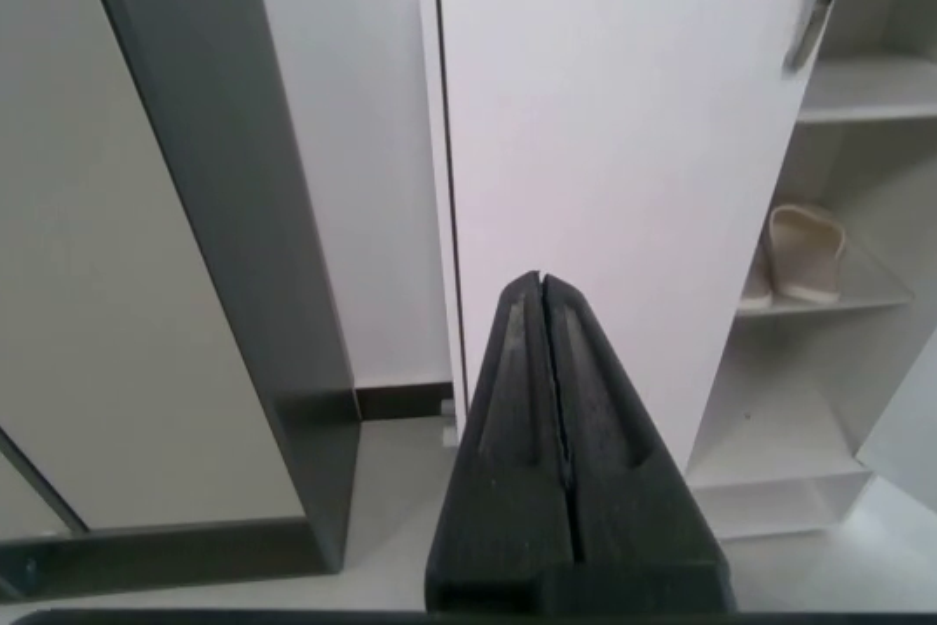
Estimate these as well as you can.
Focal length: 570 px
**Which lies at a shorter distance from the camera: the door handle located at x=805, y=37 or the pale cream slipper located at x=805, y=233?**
door handle

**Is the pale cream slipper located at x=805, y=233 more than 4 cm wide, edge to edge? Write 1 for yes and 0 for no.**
1

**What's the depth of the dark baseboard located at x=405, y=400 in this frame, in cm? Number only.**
68.7

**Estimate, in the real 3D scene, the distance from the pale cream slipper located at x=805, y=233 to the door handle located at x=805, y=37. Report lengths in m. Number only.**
0.272

